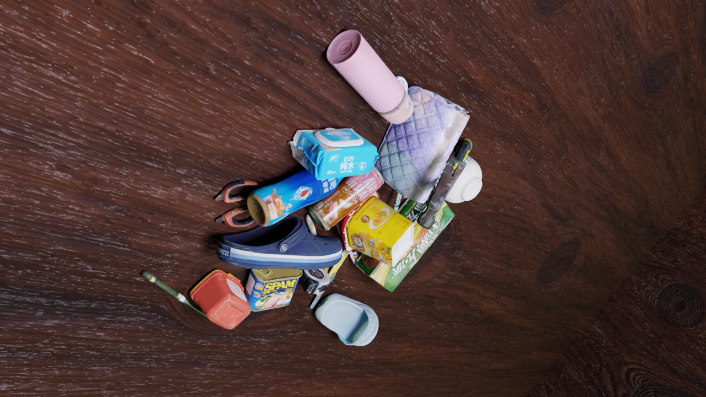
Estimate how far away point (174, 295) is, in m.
0.902
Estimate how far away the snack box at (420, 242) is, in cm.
114.7
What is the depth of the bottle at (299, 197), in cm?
89.3
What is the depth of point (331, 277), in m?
1.104
